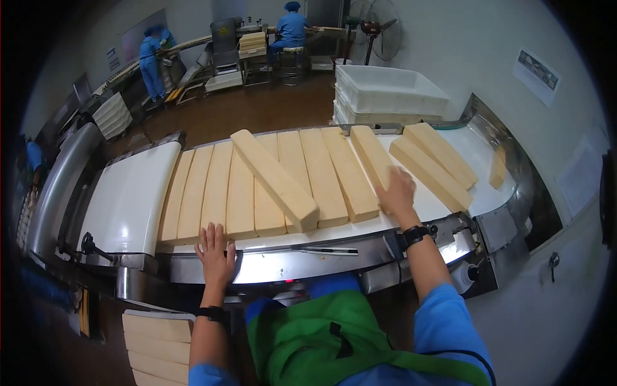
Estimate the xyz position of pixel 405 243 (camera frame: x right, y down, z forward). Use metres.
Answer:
(0.205, 0.101, 0.411)

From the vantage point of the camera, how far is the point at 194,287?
56.6 cm

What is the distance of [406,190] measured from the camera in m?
0.47

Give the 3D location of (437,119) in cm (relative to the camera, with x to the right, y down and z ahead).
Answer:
(86.9, -57.2, 112.4)

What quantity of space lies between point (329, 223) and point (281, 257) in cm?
15.1

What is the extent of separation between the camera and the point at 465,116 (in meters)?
0.98

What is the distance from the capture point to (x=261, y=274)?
0.45 meters

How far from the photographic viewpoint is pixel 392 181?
0.50m

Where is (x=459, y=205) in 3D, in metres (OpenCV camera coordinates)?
(0.476, 0.020, 0.526)

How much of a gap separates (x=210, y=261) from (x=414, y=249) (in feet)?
1.54

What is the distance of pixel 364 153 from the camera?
2.082ft

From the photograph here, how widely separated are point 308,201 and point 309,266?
0.17m

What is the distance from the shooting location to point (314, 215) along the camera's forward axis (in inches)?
16.78

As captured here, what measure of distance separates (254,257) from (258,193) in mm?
173

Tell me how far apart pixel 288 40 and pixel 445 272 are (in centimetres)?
338.1

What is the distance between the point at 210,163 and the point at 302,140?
0.32 metres

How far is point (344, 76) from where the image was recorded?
950 millimetres

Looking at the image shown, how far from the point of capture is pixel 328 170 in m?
0.57
